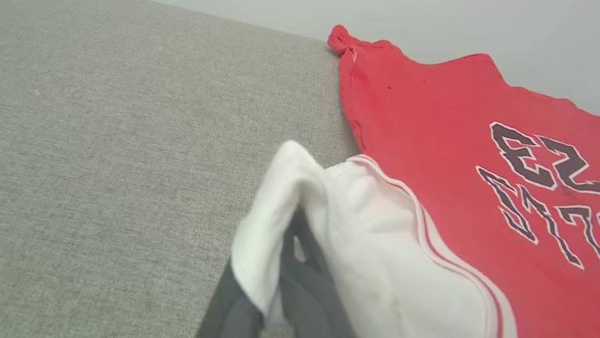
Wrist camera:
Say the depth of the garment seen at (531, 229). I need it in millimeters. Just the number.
246
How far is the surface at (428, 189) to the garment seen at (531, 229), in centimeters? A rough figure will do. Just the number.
7
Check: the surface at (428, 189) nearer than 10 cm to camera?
no
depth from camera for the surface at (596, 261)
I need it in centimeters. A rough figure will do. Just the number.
24
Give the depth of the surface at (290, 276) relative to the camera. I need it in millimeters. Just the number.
74
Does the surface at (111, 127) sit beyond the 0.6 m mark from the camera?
no
